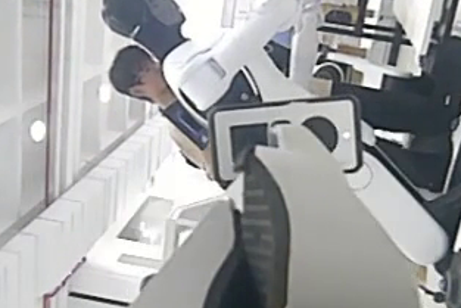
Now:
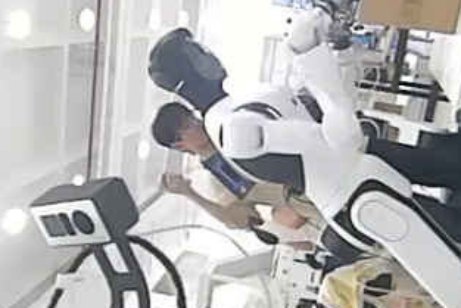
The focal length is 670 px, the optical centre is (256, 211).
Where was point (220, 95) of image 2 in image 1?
[178, 40]
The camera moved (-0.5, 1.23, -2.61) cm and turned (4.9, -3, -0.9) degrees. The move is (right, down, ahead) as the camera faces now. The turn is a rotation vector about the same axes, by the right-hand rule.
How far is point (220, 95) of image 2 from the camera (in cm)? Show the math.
Match in image 1: (178, 40)
Lens distortion: small
Without the rotation = (178, 40) rotated by (-4.9, 3, 0.9) degrees = (217, 100)
Shift in y = 100 - 95 = 5 px, too small to triangulate
Depth by eye ≈ 198.3 cm
